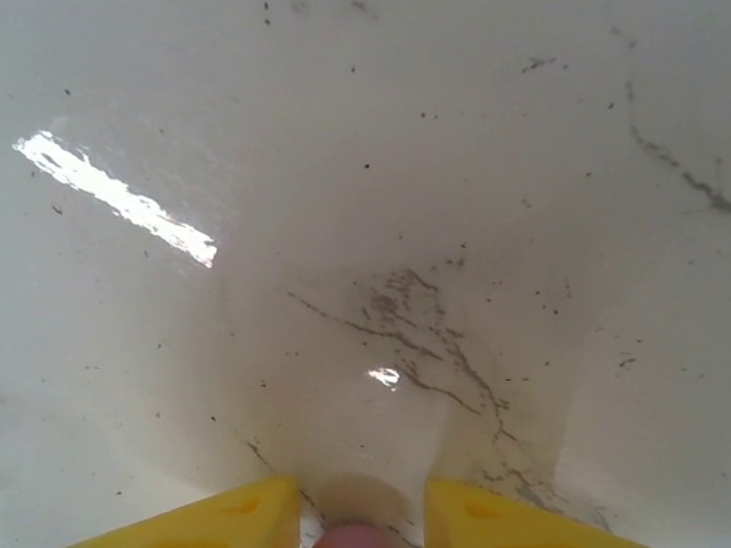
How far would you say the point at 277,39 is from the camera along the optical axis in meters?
0.06

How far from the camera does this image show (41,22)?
0.06 metres

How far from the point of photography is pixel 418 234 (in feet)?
0.23

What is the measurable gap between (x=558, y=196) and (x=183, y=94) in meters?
0.04

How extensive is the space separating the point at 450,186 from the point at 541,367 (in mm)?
29

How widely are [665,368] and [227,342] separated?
61 millimetres

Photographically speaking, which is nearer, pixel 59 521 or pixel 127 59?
pixel 127 59

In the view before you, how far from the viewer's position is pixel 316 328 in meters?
0.08

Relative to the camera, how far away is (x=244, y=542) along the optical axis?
0.07 meters

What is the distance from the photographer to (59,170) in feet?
0.23

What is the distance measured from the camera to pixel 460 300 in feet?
0.24

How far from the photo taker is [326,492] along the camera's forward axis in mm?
92

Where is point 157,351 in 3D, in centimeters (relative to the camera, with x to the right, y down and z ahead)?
(-3.0, 1.1, 8.2)

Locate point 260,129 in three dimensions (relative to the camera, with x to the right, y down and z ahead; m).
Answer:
(-0.012, -0.017, 0.067)

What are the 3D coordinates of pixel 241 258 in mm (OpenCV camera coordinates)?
(-16, -2, 74)

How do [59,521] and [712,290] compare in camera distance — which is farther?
[59,521]

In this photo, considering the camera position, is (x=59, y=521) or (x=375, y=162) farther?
(x=59, y=521)

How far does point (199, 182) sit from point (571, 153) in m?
0.04

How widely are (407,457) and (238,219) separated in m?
0.04

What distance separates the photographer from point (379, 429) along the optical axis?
0.09 metres
